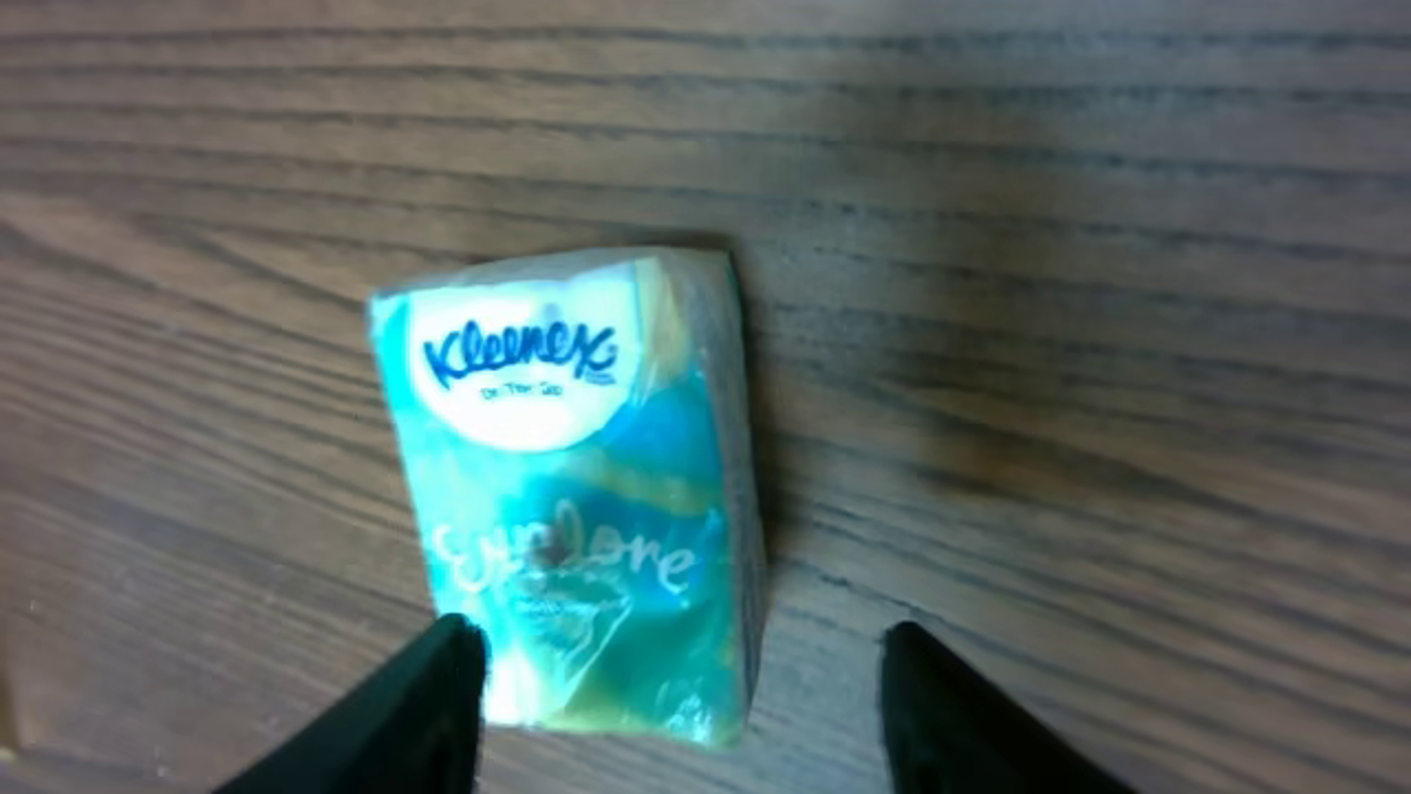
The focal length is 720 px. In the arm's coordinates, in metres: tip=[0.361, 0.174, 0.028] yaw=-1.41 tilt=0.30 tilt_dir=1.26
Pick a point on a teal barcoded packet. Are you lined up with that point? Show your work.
Teal barcoded packet: at (561, 360)
Going straight down, the gripper lands at: (714, 618)
Gap right in the picture ≈ -0.021 m
Gap up in the picture ≈ 0.037 m
Picture right, in the arm's axes = (cos(yaw), sin(yaw)) = (cos(-1.41), sin(-1.41)) = (0.160, -0.987)
Picture up, in the arm's axes = (-sin(yaw), cos(yaw)) = (0.987, 0.160)
Move = gap right × picture right + gap up × picture up = -0.021 × (0.160, -0.987) + 0.037 × (0.987, 0.160) = (0.033, 0.027) m
New position = tip + move = (0.361, 0.174) + (0.033, 0.027) = (0.394, 0.201) m
Distance to move = √(0.033² + 0.027²) = 0.043 m
Lined up (within 0.02 m)? 0.043 ≥ 0.02, so no
